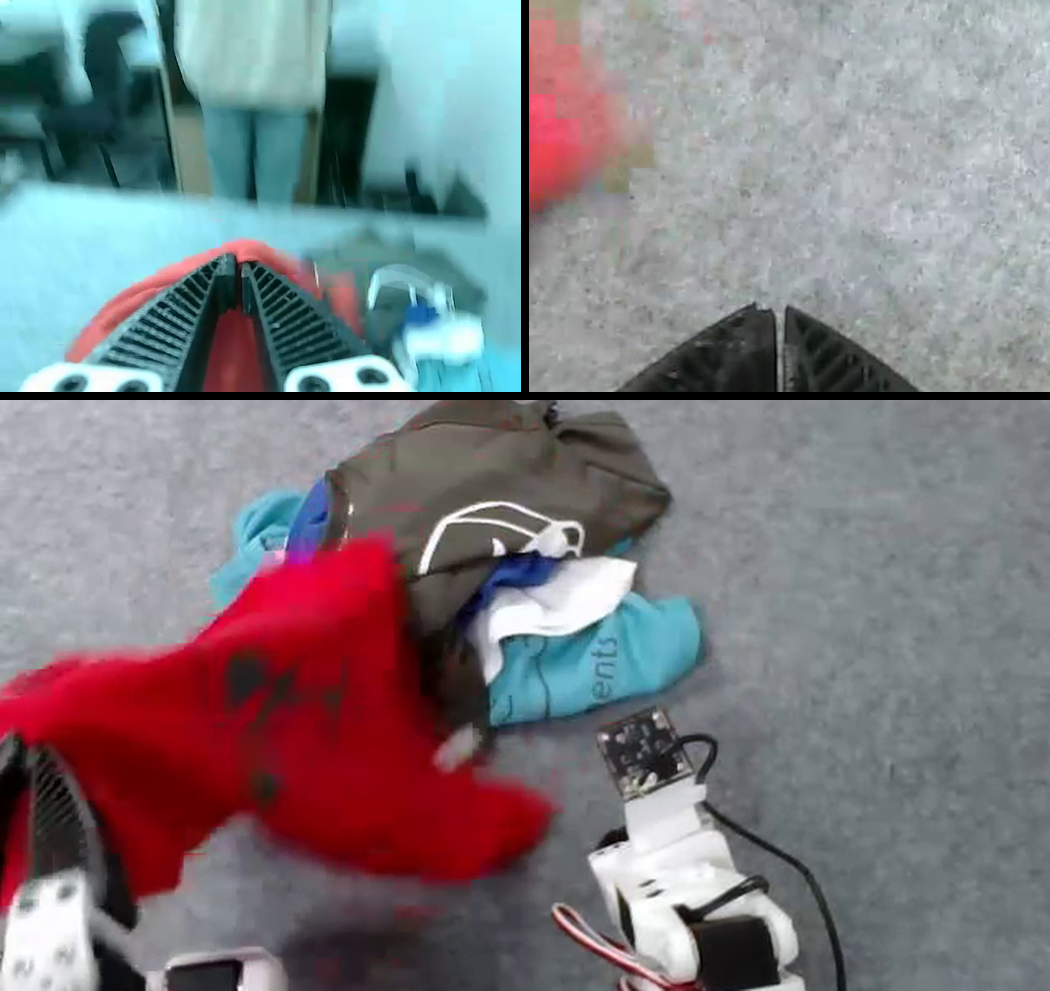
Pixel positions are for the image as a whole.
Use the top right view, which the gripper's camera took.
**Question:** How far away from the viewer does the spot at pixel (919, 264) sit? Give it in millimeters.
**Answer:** 139 millimeters

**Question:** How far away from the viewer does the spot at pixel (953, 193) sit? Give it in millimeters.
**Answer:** 140 millimeters

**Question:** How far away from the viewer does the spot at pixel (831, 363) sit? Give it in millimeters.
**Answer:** 116 millimeters

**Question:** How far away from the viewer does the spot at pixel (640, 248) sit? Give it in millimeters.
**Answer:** 137 millimeters

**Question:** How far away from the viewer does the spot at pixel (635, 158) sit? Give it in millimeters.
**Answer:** 139 millimeters

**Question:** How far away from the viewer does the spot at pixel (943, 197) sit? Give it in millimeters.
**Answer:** 140 millimeters

